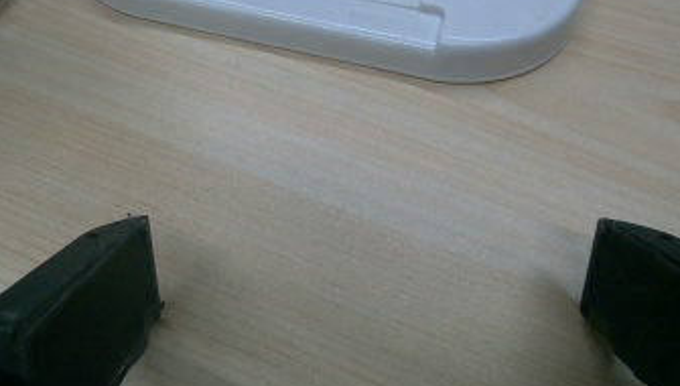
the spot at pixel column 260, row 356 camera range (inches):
3.6
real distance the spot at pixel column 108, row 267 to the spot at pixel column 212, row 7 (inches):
3.6
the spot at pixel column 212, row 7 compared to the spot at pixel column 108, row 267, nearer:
spot at pixel column 108, row 267
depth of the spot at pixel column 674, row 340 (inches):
2.6
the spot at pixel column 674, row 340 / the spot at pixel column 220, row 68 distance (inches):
4.8
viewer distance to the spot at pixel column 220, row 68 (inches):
5.1
